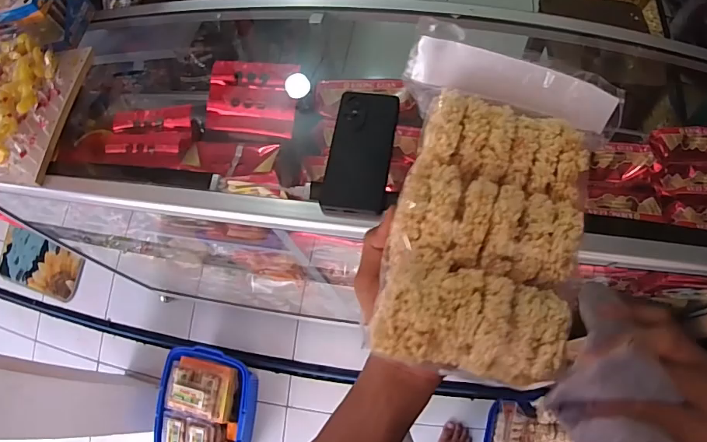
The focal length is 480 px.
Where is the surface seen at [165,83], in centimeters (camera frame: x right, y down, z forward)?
(-56.2, -39.8, 129.2)

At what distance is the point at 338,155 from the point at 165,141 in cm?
26.2

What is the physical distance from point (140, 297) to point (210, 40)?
105.0 cm

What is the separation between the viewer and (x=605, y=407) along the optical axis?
9.26 inches

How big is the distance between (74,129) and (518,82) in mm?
823

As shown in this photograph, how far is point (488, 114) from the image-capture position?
0.354 m

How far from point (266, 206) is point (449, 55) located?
1.029ft

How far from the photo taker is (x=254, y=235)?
0.808m

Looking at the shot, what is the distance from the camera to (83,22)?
29.52 inches

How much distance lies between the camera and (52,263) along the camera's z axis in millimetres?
1920

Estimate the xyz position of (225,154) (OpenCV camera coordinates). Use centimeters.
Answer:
(-17.8, -9.1, 64.3)

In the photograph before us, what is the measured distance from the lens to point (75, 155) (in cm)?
71.3

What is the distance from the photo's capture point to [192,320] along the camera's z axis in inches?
67.82

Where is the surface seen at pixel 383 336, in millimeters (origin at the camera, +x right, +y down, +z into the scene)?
(19, 75, 305)

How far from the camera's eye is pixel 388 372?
372 millimetres

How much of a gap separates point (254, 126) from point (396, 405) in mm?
438

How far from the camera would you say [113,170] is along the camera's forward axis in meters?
0.675
